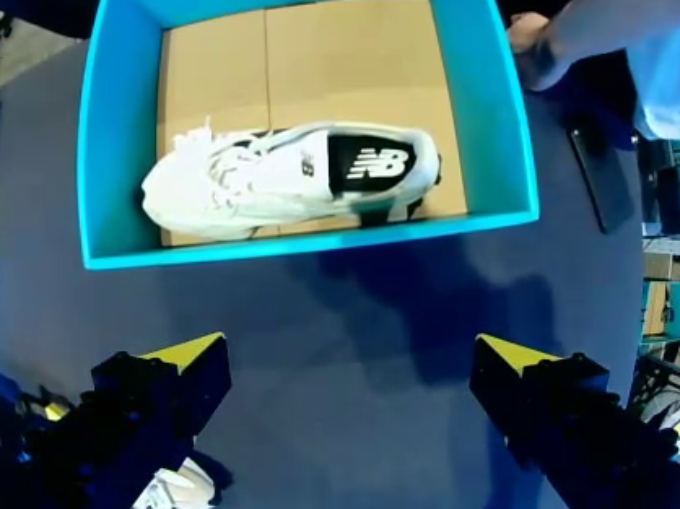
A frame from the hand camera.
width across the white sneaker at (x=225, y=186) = 7.7 centimeters
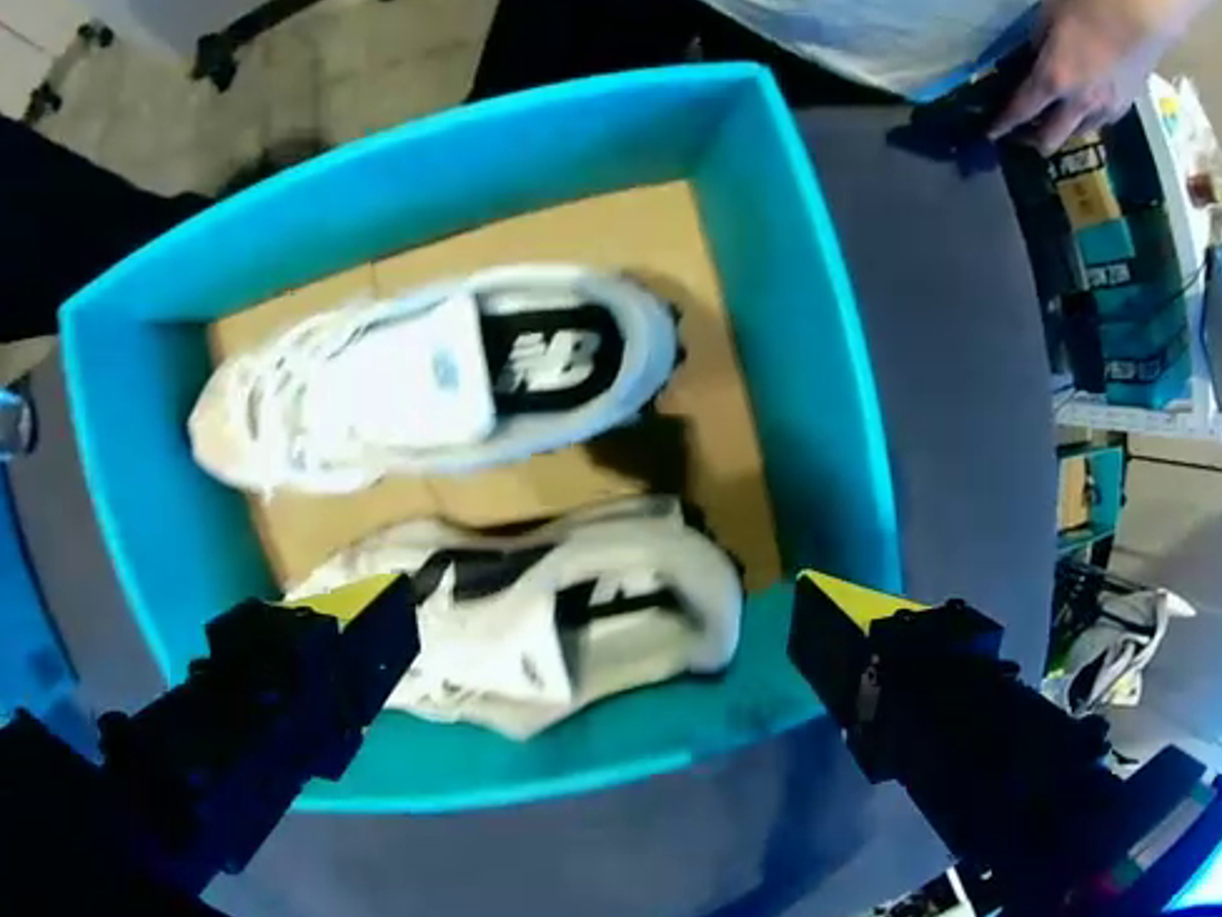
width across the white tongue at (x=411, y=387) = 5.6 centimeters
